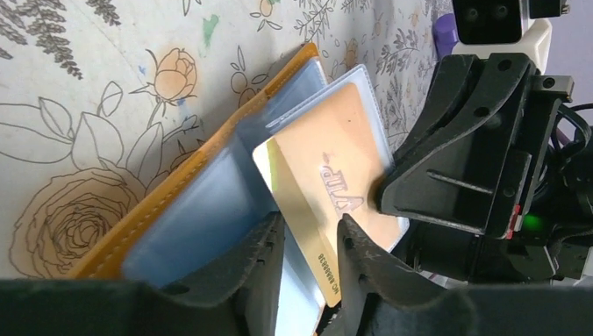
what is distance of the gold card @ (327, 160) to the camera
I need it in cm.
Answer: About 14.7cm from the camera.
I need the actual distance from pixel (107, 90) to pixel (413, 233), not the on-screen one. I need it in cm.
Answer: I'd say 37.0cm.
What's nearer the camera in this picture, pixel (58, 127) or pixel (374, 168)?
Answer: Pixel (58, 127) is nearer.
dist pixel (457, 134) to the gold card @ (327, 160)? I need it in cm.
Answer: 7.9cm
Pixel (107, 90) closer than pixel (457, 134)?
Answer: yes
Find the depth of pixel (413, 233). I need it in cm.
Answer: Roughly 41.6cm from the viewpoint.
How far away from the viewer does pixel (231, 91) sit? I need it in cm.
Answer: Depth: 15.4cm.
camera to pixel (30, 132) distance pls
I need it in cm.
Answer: Approximately 9.6cm.
